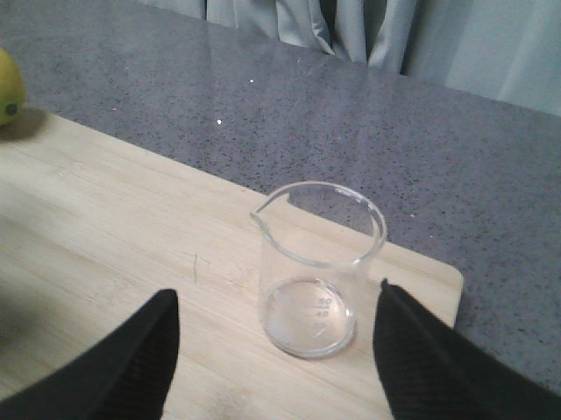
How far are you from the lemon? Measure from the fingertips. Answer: 26.5 cm
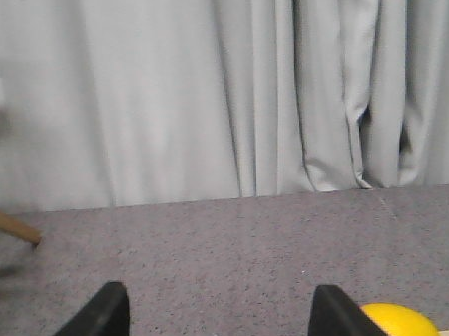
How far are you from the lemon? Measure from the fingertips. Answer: 33.8 cm
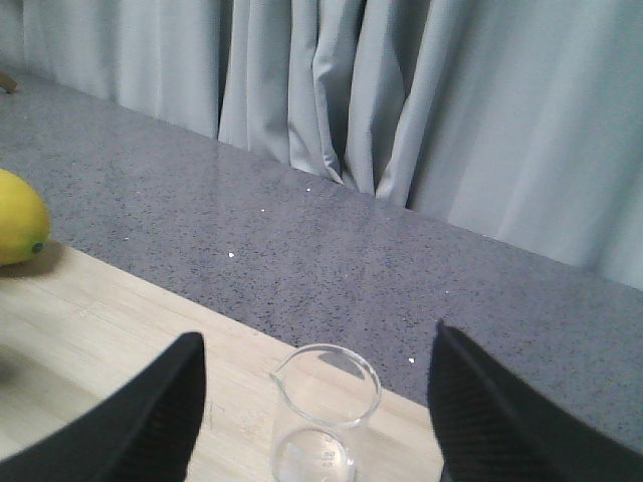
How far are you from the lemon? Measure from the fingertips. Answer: 30.0 cm
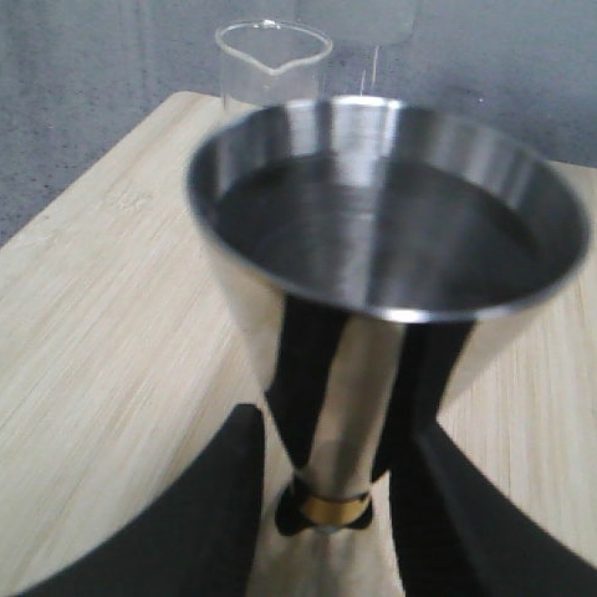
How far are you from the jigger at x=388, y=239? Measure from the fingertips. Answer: 4.4 cm
